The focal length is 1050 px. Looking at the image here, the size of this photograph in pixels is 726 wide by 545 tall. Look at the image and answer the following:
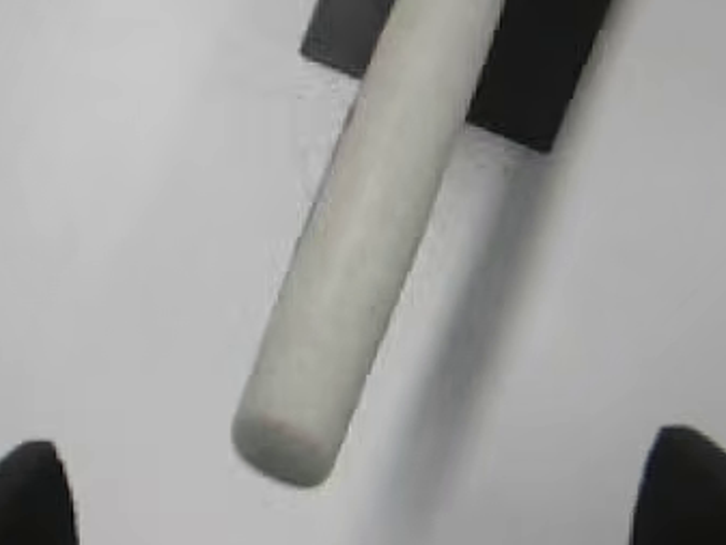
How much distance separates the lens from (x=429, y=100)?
0.174m

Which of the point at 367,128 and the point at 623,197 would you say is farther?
the point at 623,197

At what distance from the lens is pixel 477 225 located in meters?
0.316

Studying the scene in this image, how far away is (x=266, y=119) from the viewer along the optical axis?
12.45 inches

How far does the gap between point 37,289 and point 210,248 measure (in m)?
0.054

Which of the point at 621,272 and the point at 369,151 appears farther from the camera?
the point at 621,272

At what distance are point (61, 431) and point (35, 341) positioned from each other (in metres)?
0.029

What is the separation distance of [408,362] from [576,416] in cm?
5.4

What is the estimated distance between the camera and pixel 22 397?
1.070 ft

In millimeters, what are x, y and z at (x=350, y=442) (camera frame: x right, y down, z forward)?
(-4, 52, 323)

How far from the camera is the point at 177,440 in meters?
0.325

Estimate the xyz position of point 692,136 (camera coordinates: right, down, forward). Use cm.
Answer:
(9.7, -4.0, 31.2)

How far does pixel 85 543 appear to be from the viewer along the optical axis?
32.9 centimetres

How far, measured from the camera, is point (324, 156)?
31.6 cm

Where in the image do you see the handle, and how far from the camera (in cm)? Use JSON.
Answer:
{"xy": [378, 235], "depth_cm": 17.4}

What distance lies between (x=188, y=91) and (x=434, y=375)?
11.3cm

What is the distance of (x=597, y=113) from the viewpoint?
12.29 inches

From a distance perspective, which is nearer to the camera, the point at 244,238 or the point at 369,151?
the point at 369,151
